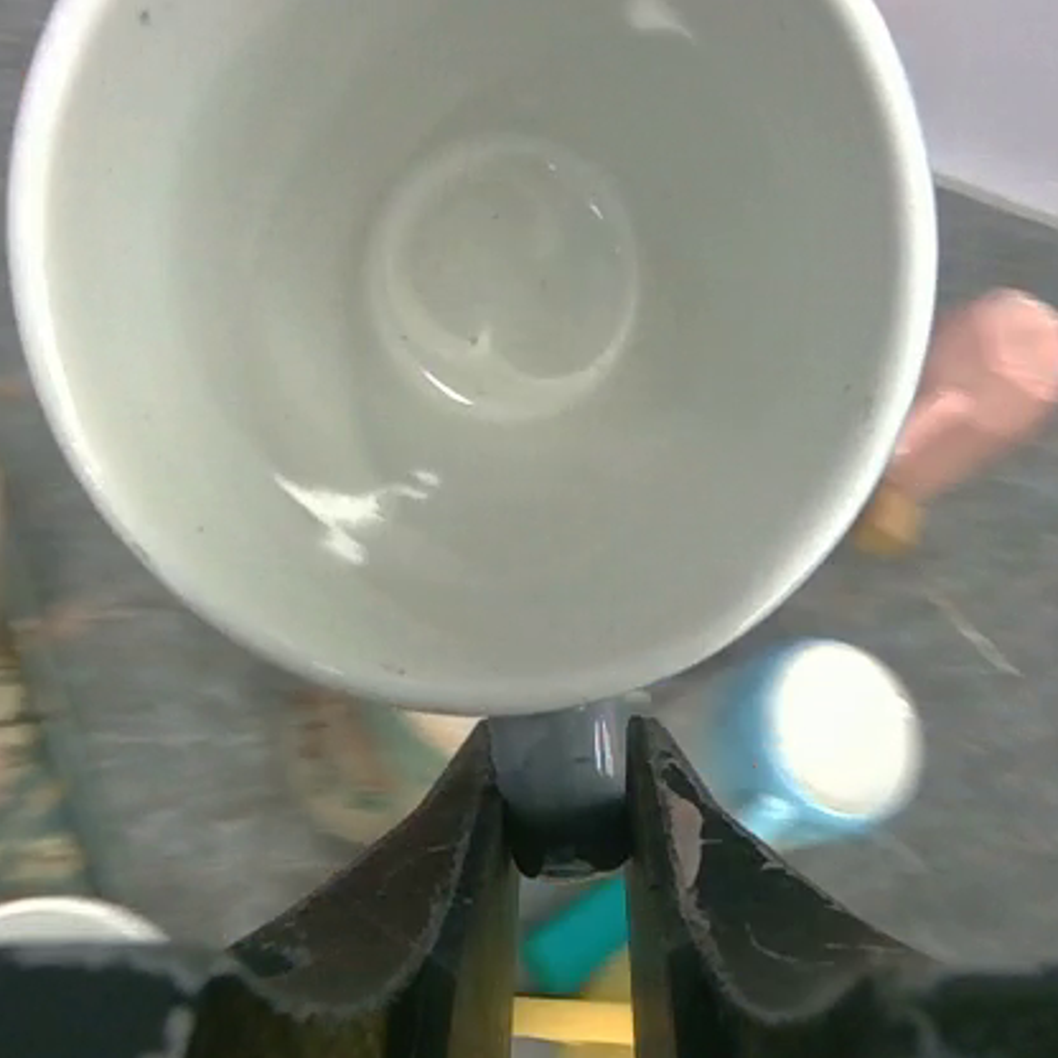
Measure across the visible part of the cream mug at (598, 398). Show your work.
Real size ≈ 6.8 cm
Opposite edges: (41, 398), (911, 398)
Apparent size = 911 − 41 = 870 px
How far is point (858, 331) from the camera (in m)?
0.10
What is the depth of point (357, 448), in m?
0.11
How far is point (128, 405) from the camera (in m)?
0.09
